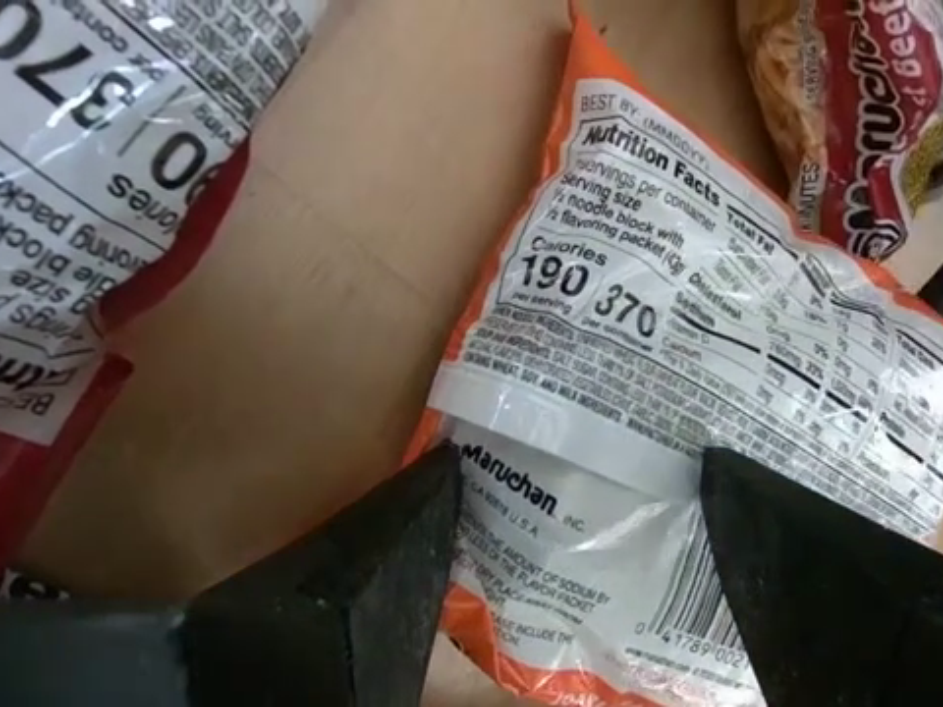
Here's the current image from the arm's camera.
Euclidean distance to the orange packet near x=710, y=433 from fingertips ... 23 mm
